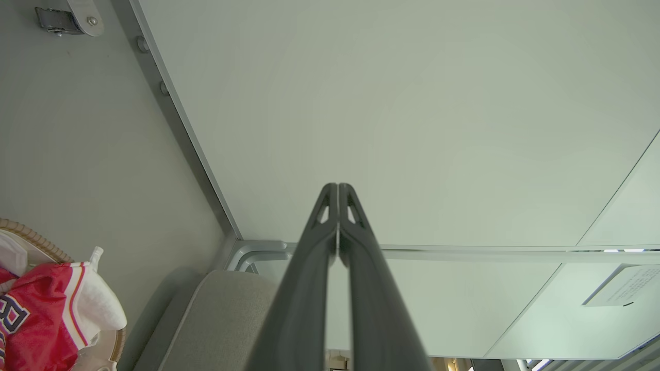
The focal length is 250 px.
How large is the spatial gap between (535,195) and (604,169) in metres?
0.16

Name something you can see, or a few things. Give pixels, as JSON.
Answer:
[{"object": "clothing", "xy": [38, 315]}]

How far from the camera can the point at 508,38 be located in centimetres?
45.4

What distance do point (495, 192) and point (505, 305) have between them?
69.0 cm

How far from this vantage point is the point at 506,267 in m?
0.88

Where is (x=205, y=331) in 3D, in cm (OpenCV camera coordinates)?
(-27.3, 33.9, 53.0)

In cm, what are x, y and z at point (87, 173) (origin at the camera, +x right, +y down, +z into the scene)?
(-46.5, -0.4, 45.7)

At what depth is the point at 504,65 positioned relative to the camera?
48.3cm

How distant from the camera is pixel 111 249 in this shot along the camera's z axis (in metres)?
0.50

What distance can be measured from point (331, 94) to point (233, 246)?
0.76 m

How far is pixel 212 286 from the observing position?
0.62 meters

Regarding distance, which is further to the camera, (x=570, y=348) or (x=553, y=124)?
(x=570, y=348)

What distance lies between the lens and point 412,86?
1.744 ft

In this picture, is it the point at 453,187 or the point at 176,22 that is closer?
the point at 176,22

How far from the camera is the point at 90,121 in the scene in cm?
46.3

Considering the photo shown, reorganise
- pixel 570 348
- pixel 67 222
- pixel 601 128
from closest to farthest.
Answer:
pixel 67 222 < pixel 601 128 < pixel 570 348

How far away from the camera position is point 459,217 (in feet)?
2.49

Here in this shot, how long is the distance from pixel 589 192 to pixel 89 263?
106.7 cm
